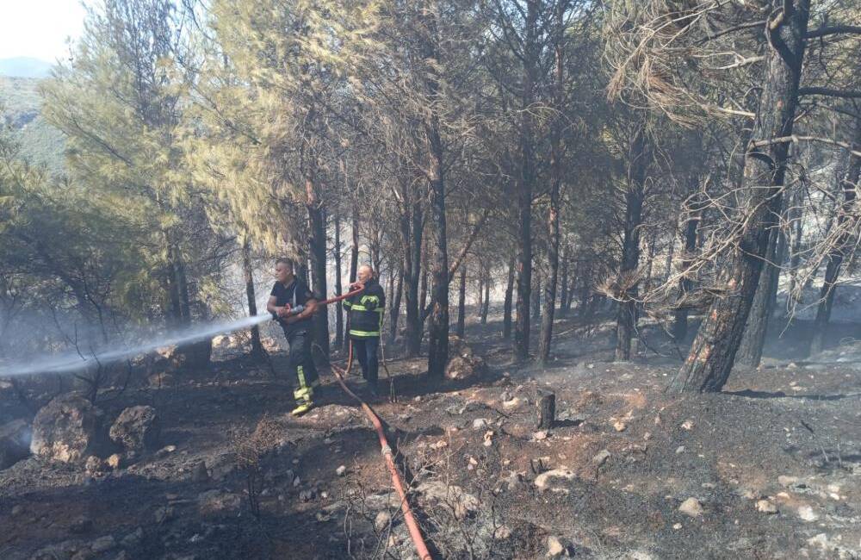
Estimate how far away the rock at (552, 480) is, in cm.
505.9
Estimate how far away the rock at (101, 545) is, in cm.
426.2
